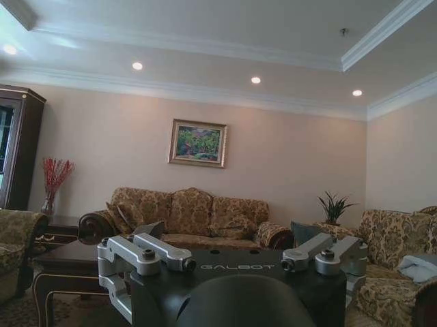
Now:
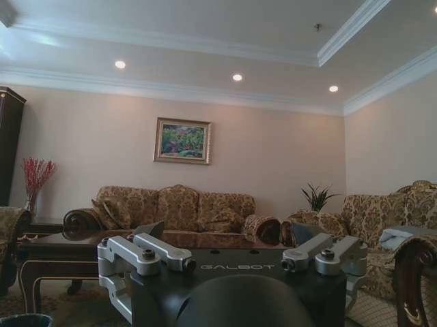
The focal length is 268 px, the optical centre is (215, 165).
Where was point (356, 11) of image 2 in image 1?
[386, 16]
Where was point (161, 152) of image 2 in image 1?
[176, 155]
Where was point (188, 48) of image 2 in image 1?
[206, 51]
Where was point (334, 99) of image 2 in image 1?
[357, 103]
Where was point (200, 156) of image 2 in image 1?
[215, 159]
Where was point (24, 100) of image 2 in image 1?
[45, 100]
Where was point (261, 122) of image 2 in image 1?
[279, 125]
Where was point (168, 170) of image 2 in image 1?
[182, 173]
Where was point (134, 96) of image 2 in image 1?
[151, 97]
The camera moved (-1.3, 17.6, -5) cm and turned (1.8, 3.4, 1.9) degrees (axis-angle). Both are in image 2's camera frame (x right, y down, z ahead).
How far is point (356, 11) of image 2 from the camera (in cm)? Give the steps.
Match in image 1: (386, 16)
Lens distortion: small
Without the rotation = (386, 16) rotated by (-1.8, -3.4, -1.9) degrees = (357, 27)
Disparity in y = 27 - 11 = 16 px
Pixels from centre = 27 - 165 = -138 px
Depth = (focal length * move down - pixels from centre * move ahead) / disparity = (268 * 17.6 - (-138) * (-5)) / 16 = (4716.8 - 690) / 16 = 4026.8 / 16 = 251.7 cm
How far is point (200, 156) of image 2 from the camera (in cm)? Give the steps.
Match in image 1: (215, 159)
Lens distortion: small
Without the rotation = (215, 159) rotated by (-1.8, -3.4, -1.9) degrees = (199, 168)
Disparity in y = 168 - 156 = 12 px
Pixels from centre = 168 - 165 = 3 px
Depth = (focal length * move down - pixels from centre * move ahead) / disparity = (268 * 17.6 - 3 * (-5)) / 12 = (4716.8 - (-15)) / 12 = 4731.8 / 12 = 394.3 cm
